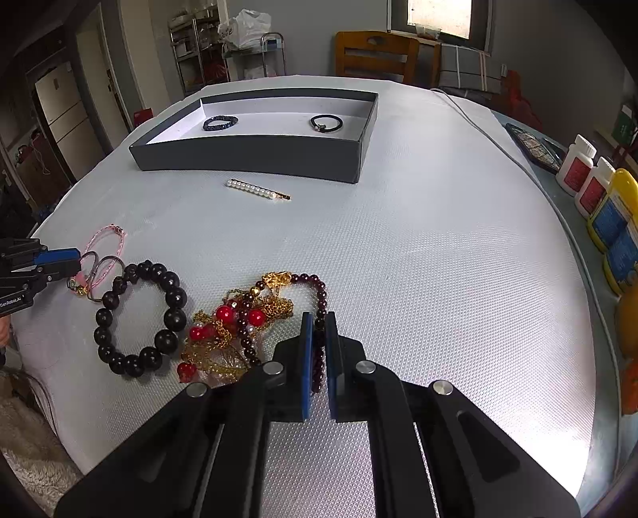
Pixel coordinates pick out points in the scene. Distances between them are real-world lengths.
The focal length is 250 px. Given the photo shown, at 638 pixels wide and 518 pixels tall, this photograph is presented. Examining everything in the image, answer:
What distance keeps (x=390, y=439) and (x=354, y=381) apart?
0.027 metres

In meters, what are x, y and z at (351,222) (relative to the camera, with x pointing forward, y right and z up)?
(0.173, 0.025, 0.028)

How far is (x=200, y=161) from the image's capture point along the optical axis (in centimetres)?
22.2

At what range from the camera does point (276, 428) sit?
3.81 inches

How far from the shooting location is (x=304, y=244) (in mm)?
163

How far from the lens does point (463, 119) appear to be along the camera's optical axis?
1.046 feet

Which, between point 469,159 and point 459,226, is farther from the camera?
point 469,159

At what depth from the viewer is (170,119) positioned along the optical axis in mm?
274

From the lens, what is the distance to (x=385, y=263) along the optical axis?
0.495 ft

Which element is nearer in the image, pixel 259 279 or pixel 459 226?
pixel 259 279

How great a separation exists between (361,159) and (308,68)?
4.198 feet

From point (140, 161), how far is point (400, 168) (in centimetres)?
31.5

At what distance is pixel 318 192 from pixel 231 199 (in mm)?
74

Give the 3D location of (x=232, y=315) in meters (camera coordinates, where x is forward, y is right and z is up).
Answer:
(0.120, -0.044, -0.028)

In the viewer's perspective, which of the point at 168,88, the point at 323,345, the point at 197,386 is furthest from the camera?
the point at 168,88

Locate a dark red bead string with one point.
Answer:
[321, 303]

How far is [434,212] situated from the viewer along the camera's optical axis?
17.7cm

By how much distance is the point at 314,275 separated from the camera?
0.144m
